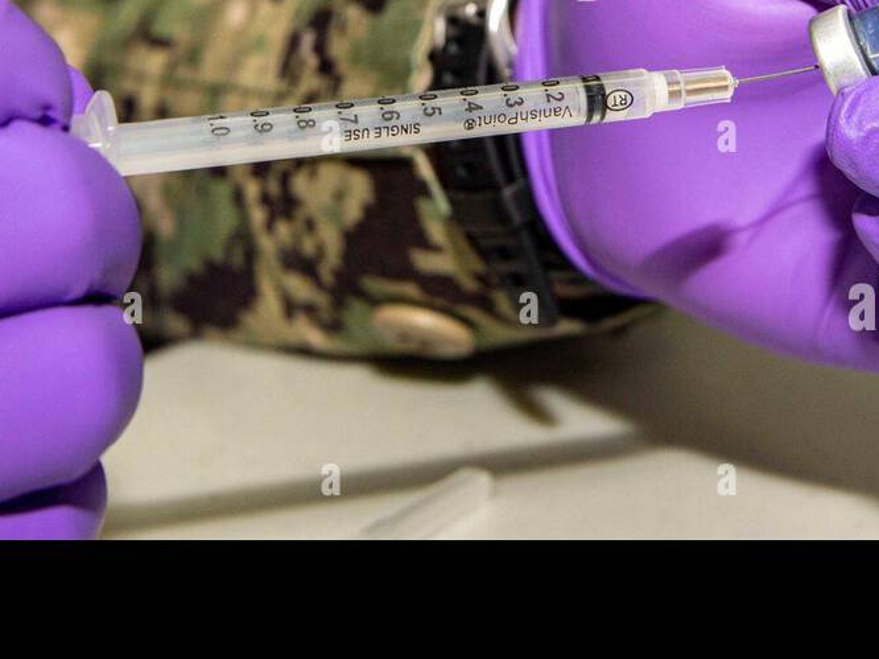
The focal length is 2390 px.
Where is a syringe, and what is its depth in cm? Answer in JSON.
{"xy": [397, 118], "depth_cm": 34.2}
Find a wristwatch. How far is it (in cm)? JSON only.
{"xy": [502, 159], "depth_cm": 37.4}
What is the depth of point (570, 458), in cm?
37.5
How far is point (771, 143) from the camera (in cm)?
35.3
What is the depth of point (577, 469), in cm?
37.1
